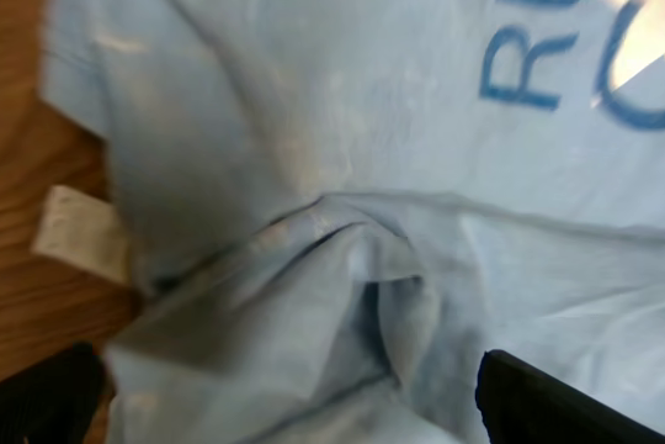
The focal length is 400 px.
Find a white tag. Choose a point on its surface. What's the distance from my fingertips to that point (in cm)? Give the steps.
Where the fingertips would meet: at (286, 364), depth ≈ 9.5 cm
White tag: at (80, 232), depth ≈ 14.9 cm
Forward = object depth - fingertip depth = 14.9 - 9.5 = 5.4 cm
Right of the fingertips ≈ -7.8 cm
Down from the fingertips ≈ -3.0 cm
Distance = √(forward² + right² + down²) = √(5.4² + (-7.8)² + (-3.0)²) = 9.9 cm
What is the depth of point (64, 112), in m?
0.14
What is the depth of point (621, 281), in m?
0.17
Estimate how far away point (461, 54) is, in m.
0.15
